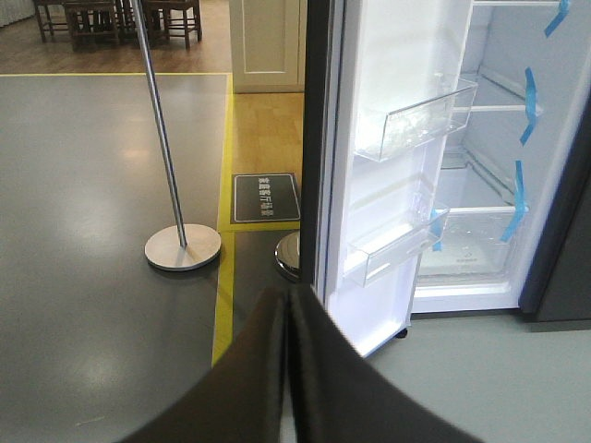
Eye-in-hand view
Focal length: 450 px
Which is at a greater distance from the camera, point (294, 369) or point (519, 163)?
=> point (519, 163)
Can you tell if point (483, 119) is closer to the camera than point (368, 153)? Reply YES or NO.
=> NO
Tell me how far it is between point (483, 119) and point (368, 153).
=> 869 mm
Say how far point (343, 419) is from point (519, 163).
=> 1379 mm
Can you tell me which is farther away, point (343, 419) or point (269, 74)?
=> point (269, 74)
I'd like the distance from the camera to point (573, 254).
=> 1195 mm
